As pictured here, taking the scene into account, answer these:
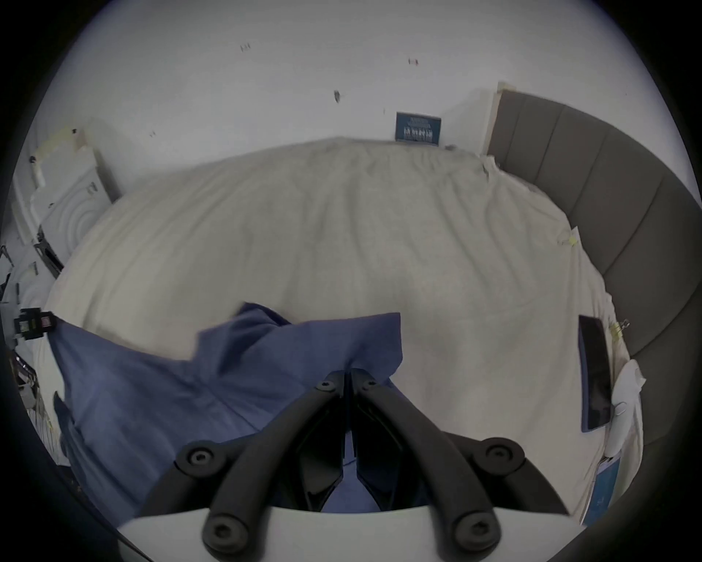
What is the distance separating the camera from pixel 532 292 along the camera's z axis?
0.205 metres

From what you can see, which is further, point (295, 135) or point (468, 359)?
point (295, 135)

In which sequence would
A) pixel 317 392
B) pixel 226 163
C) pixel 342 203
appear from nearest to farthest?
1. pixel 317 392
2. pixel 342 203
3. pixel 226 163

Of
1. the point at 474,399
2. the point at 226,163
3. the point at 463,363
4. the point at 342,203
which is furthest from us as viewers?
the point at 226,163

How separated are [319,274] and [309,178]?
0.919 feet

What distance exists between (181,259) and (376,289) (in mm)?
312

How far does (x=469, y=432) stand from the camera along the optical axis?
13.1cm

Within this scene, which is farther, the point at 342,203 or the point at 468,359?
the point at 342,203

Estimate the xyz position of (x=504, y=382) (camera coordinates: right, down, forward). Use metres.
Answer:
(0.149, 0.098, 0.152)

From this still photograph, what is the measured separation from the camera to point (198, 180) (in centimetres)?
51.2

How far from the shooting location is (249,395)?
0.486 feet

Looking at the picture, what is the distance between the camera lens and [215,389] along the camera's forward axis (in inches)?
5.87

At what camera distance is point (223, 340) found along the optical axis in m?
0.159

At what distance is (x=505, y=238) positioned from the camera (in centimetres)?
26.8

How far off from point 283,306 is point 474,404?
214mm

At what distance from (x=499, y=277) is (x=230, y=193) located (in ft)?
1.752

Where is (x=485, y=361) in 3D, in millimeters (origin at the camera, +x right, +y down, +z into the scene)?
(131, 78, 167)

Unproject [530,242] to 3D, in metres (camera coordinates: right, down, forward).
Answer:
(0.301, -0.066, 0.260)

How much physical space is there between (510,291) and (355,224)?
230 mm

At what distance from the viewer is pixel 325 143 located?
24.74 inches

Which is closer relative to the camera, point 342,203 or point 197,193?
point 342,203

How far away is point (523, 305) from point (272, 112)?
96.4 cm

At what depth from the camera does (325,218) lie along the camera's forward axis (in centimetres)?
30.5
